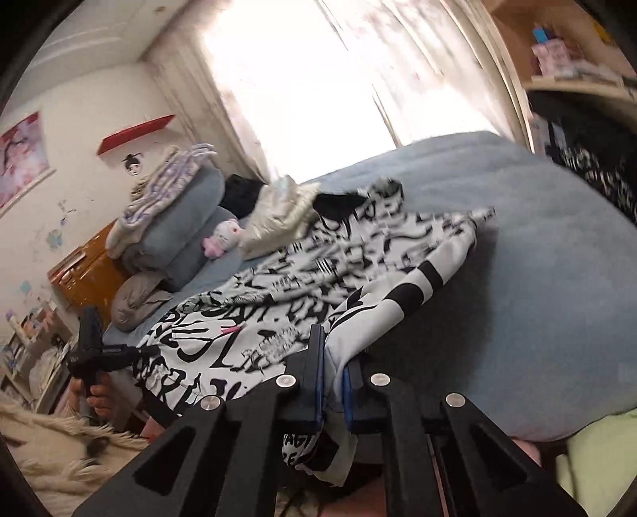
(1) The surface at 473,114 vs the surface at 503,270: is the first one nearer the camera? Yes or no?
Solution: no
(2) More than 92 inches between the camera and the surface at 450,88? Yes or no?
Solution: no
(3) Less than 1.2 inches between the lens and the surface at 416,410? Yes or no?
Solution: no
(4) distance camera the surface at 457,121
(in inches)
Solution: 49.7 inches
(5) depth of the surface at 505,129
(in inches)
Solution: 42.3 inches
